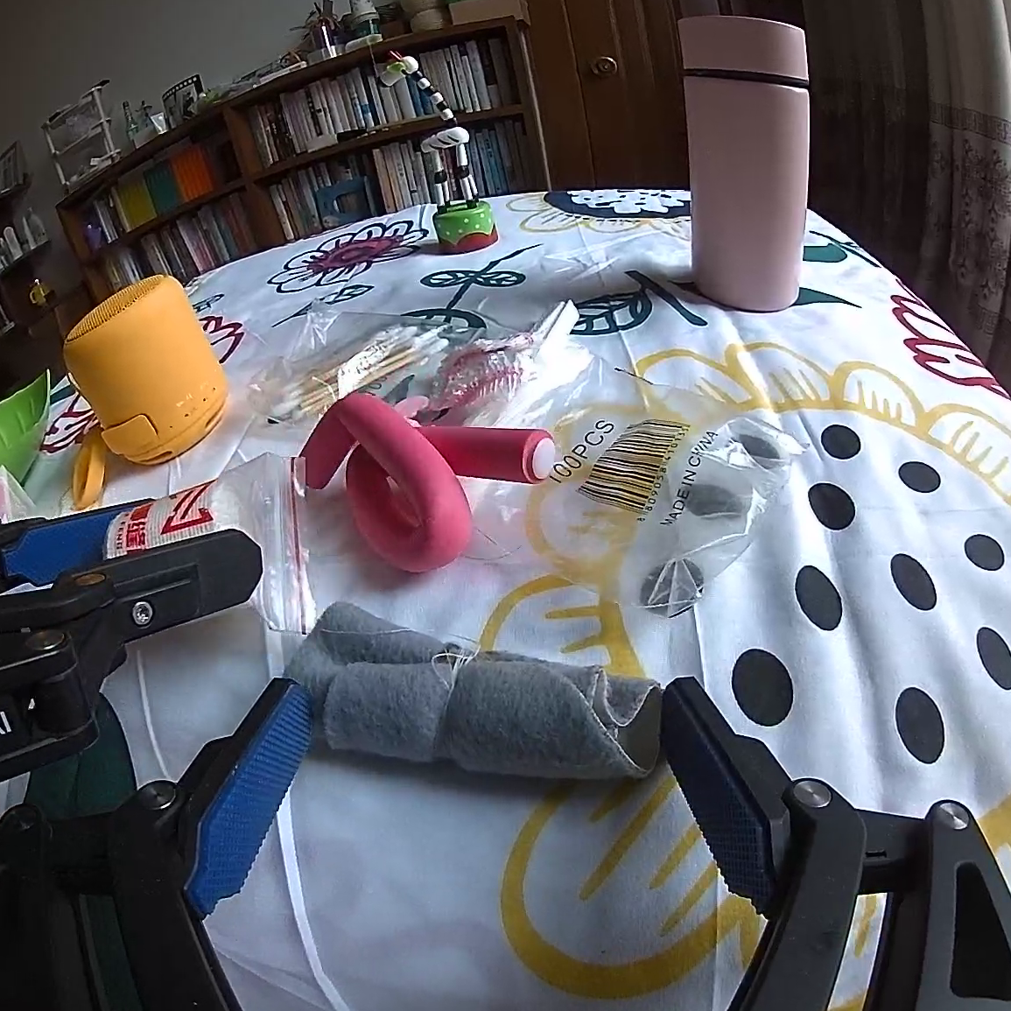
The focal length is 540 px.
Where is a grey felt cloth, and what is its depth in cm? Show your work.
Position in the image: (403, 694)
Edge pixels: (458, 765), (487, 652)
Apparent size = √((487 − 458)² + (765 − 652)²) = 117 px
Actual size ≈ 2.6 cm
Depth = focal length × actual size ÷ apparent size = 540 × 2.6 ÷ 117 = 12.0 cm
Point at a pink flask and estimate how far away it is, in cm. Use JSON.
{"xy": [734, 172], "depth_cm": 19.3}
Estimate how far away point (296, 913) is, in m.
0.097
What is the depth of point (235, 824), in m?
0.073
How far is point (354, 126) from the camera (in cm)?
111.6
